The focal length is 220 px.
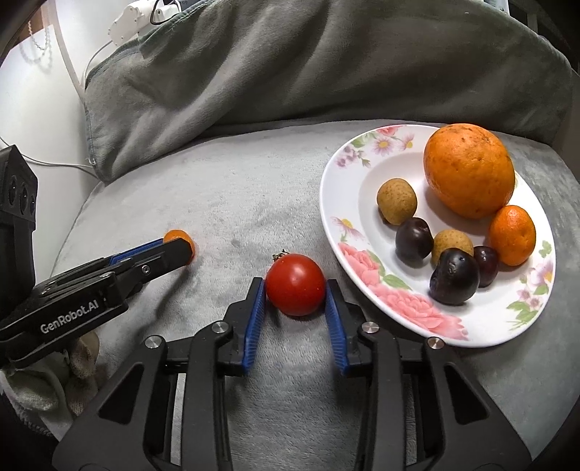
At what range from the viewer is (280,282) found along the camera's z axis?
4.16 inches

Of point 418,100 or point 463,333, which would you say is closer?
point 463,333

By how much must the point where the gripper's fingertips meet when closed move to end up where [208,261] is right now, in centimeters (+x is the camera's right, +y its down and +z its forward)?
(-6.1, -1.3, 2.2)

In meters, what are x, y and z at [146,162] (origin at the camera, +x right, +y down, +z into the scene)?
(-0.224, -0.103, 0.281)

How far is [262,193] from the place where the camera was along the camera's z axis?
183 millimetres

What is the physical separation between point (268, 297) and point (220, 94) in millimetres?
223

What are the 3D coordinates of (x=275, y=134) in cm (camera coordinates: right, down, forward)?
(-1.9, -10.8, 24.1)

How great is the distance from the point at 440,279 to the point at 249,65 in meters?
0.25

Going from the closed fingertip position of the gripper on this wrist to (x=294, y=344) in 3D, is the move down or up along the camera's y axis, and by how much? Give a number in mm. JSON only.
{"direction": "down", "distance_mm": 25}

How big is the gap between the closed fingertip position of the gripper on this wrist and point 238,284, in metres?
0.04

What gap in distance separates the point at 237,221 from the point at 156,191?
132mm

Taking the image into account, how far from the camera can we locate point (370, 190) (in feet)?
0.48

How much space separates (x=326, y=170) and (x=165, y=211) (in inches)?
6.33

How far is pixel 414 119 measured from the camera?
0.733 feet

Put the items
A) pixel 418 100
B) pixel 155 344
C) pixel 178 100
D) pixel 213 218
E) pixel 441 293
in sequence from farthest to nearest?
pixel 178 100
pixel 418 100
pixel 213 218
pixel 441 293
pixel 155 344

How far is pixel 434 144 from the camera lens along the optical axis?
0.376ft

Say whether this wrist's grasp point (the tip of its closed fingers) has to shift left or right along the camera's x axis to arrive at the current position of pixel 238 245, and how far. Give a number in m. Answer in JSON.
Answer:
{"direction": "left", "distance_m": 0.039}

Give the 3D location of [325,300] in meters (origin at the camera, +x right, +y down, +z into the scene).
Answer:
(0.017, 0.037, 0.109)

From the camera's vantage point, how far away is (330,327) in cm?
9.4

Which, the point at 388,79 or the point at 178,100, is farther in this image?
the point at 178,100

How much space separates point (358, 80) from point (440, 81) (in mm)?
107

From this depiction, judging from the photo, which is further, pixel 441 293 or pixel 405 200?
pixel 405 200

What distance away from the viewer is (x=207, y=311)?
12.7cm

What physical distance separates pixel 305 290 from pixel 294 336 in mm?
29

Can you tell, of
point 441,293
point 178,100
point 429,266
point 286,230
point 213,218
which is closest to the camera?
point 441,293

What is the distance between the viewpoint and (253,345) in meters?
0.08

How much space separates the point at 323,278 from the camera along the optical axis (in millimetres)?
111
